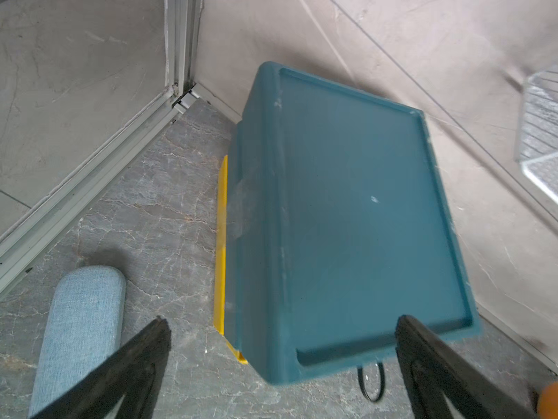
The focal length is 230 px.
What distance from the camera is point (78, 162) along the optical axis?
333 millimetres

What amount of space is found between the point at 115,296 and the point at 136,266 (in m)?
0.047

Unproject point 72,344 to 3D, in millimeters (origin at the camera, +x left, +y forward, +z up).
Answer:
(202, 237, -123)

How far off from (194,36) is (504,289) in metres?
0.745

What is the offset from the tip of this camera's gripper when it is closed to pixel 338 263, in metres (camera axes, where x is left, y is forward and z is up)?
(-0.038, 0.062, 0.013)

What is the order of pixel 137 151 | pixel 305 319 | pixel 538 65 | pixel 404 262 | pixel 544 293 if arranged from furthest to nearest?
1. pixel 544 293
2. pixel 137 151
3. pixel 538 65
4. pixel 404 262
5. pixel 305 319

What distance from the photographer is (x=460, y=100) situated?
26.4cm

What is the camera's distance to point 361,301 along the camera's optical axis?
0.159 metres

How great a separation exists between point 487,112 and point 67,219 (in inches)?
20.36

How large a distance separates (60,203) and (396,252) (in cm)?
39.8

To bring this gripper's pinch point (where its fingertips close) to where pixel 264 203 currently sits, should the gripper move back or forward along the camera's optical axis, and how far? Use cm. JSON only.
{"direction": "forward", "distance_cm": 6.0}

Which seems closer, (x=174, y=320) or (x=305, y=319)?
(x=305, y=319)

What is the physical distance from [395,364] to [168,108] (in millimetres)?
569

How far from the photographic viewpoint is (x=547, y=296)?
1.474ft

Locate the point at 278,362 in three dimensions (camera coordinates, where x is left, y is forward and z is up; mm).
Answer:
(0, 125, -75)

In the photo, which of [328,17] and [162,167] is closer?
[328,17]

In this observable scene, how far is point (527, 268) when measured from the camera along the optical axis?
0.418 metres

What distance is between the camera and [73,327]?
9.47 inches

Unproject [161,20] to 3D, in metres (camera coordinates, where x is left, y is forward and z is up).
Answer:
(0.161, 0.314, 0.243)

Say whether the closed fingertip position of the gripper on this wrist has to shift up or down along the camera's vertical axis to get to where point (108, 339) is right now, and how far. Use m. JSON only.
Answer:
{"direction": "down", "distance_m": 0.079}

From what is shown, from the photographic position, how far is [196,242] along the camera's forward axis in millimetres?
339

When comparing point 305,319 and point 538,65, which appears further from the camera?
point 538,65

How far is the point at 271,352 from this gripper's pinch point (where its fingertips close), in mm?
40

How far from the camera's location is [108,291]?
10.27 inches

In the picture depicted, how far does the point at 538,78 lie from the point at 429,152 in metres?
0.107

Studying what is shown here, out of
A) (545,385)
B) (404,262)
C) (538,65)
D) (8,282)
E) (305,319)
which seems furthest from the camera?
(545,385)

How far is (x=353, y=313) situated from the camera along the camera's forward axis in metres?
0.154
